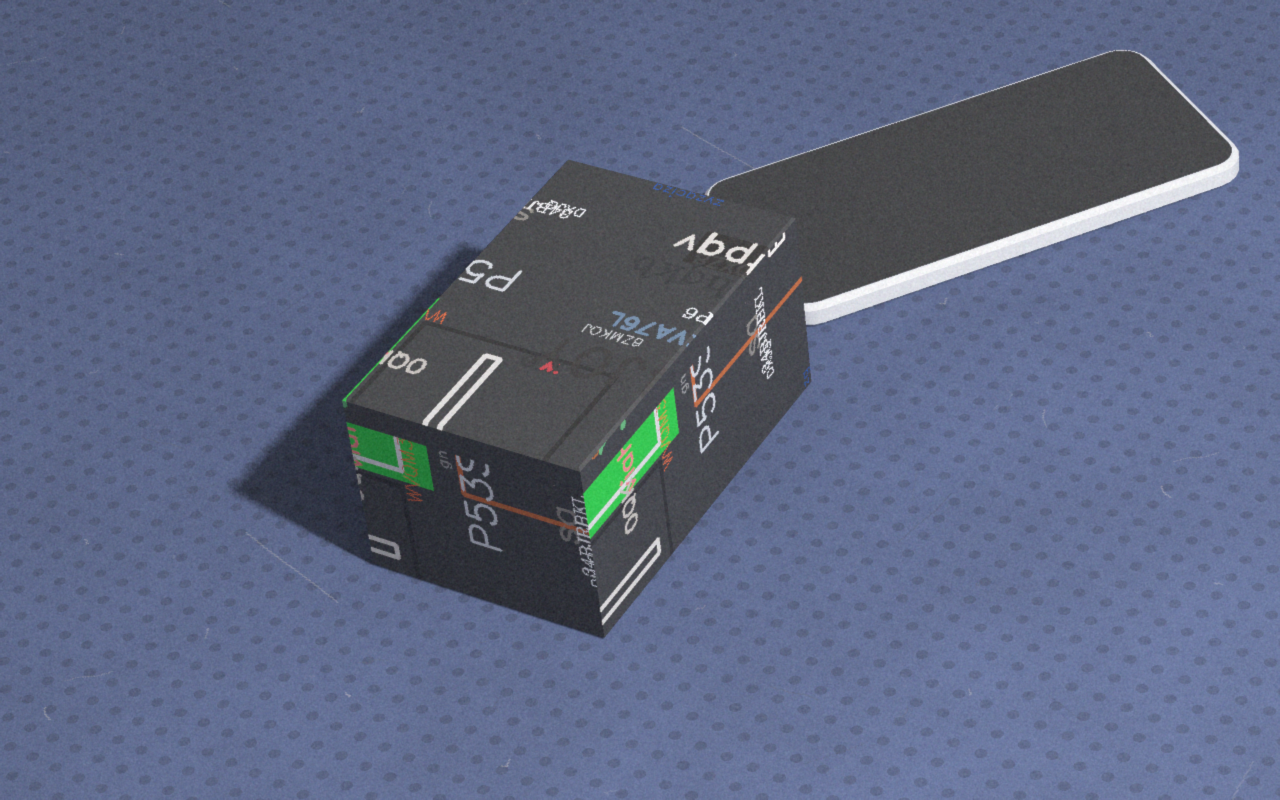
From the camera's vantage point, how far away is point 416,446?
1.037 m

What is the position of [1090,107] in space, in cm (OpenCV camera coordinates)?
(14.1, -9.1, 120.1)

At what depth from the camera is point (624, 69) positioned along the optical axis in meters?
1.258

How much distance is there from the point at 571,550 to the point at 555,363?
5.2 cm

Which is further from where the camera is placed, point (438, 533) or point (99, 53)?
point (99, 53)

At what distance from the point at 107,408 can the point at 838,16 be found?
287 mm

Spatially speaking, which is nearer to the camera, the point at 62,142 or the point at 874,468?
the point at 874,468

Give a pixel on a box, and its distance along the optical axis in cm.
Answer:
(581, 395), 103.1 cm

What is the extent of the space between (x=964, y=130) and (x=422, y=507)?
245mm

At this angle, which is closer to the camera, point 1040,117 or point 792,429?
point 792,429

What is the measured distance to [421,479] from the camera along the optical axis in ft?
3.426

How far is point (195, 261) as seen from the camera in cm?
120.0

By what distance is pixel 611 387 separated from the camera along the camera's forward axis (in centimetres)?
103.2

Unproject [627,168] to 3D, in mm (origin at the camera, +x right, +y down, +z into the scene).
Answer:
(-4, -73, 1215)

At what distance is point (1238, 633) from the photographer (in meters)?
1.022

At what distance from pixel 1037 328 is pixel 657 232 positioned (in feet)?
0.408

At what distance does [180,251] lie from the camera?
3.953ft

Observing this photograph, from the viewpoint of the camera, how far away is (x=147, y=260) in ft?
3.947
